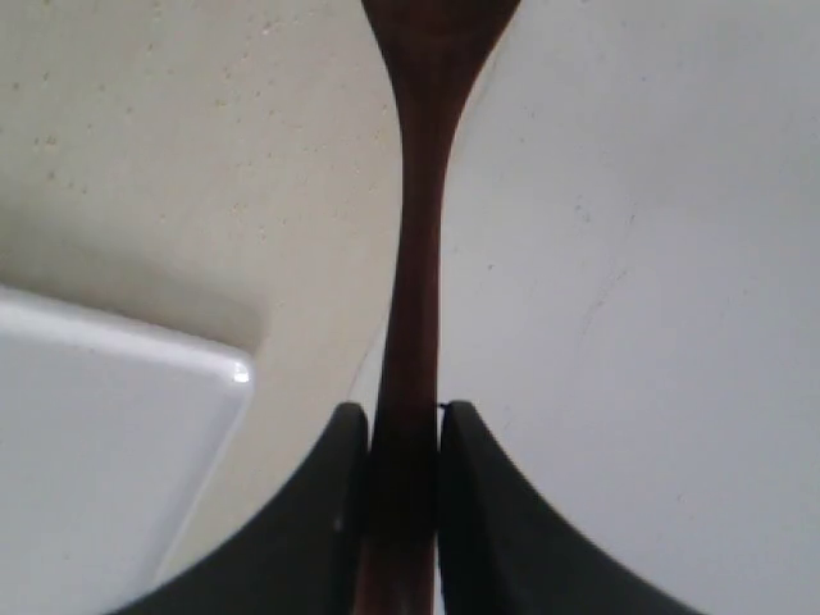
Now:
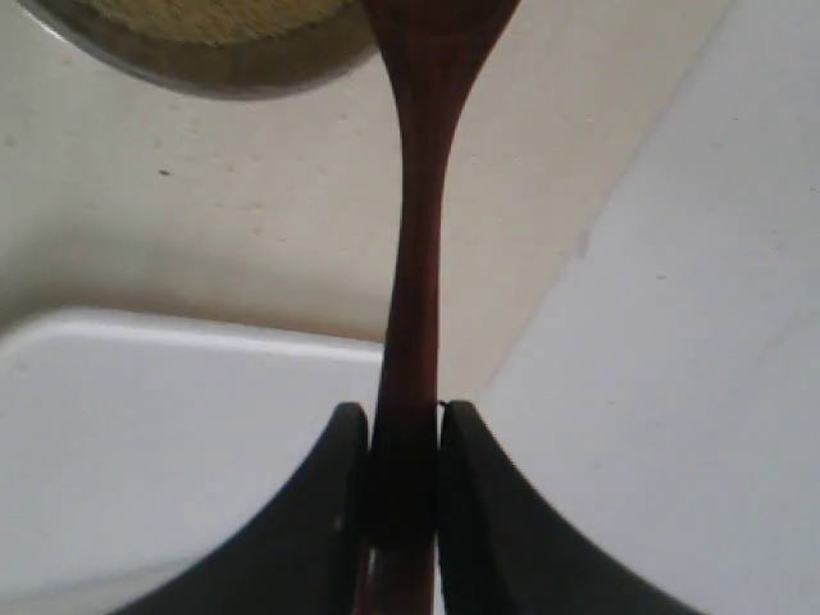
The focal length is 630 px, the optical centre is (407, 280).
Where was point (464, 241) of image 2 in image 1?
[293, 232]
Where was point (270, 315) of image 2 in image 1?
[70, 295]
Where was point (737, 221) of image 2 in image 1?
[542, 205]
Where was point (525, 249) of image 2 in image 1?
[357, 251]
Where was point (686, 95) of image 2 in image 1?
[480, 105]
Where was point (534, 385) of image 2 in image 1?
hidden
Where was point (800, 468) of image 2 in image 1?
[638, 418]
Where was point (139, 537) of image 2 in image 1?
out of view
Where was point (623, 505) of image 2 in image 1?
hidden
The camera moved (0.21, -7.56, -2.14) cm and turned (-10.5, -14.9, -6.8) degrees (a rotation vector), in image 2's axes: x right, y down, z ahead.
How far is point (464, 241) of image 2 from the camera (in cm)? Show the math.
Same point in image 1: (293, 232)
Lens distortion: small
With the camera's turn undone = (293, 232) rotated by (10.5, 14.9, 6.8) degrees = (471, 110)
Disparity in y = 110 - 241 = -131 px
Pixels from centre = 110 - 280 = -170 px
Depth = (focal length * move down - pixels from centre * move ahead) / disparity = (630 * (-7.56) - (-170) * (-2.14)) / (-131) = (-4762.8 - 363.8) / (-131) = -5126.6 / (-131) = 39.1 cm
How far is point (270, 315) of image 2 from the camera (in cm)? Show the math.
Same point in image 1: (70, 295)
Lens distortion: small
With the camera's turn undone = (70, 295) rotated by (10.5, 14.9, 6.8) degrees = (262, 155)
Disparity in y = 155 - 315 = -160 px
Pixels from centre = 155 - 280 = -125 px
Depth = (focal length * move down - pixels from centre * move ahead) / disparity = (630 * (-7.56) - (-125) * (-2.14)) / (-160) = (-4762.8 - 267.5) / (-160) = -5030.3 / (-160) = 31.4 cm
